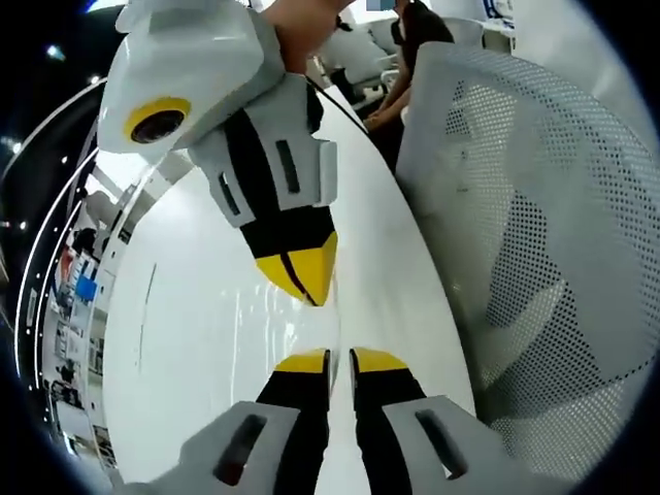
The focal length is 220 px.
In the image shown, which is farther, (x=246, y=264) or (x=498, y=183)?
(x=246, y=264)

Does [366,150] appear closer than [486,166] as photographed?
No

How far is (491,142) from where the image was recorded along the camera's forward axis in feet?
0.384

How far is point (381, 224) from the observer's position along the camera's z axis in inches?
9.05

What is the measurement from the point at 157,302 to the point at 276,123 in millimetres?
474

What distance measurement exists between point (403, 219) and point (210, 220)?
14.44 inches

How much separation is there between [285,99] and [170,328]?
39.8 centimetres

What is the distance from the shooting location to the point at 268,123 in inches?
3.39

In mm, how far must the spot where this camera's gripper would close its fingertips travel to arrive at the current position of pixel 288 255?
54

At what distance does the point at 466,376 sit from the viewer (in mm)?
127

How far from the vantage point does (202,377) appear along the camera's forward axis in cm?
21.3

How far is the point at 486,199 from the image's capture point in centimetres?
14.0

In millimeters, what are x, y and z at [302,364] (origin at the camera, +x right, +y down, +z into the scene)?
(-15, 52, 87)

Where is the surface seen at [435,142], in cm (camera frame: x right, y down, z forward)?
(9.7, -10.3, 17.9)

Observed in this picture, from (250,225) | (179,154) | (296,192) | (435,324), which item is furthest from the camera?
(179,154)

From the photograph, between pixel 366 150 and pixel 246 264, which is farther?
pixel 366 150

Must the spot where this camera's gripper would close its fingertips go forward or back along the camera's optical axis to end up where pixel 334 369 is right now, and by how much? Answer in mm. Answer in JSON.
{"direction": "forward", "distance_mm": 47}

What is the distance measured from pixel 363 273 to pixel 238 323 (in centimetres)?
16.1

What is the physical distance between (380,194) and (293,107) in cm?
18.4

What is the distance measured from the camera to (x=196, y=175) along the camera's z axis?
24.15 inches

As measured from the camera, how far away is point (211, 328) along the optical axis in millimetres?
248

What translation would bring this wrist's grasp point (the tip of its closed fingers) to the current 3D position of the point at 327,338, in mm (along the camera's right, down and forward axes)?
(-6, 32, 65)

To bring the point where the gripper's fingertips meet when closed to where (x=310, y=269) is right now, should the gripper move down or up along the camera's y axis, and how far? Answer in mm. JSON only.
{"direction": "up", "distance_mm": 38}

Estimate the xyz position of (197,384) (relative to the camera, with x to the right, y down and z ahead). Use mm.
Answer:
(-190, 185, 211)

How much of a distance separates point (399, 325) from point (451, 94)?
20.1 cm

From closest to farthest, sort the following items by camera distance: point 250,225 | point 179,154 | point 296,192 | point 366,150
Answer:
point 296,192
point 250,225
point 366,150
point 179,154

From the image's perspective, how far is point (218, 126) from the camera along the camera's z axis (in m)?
0.092
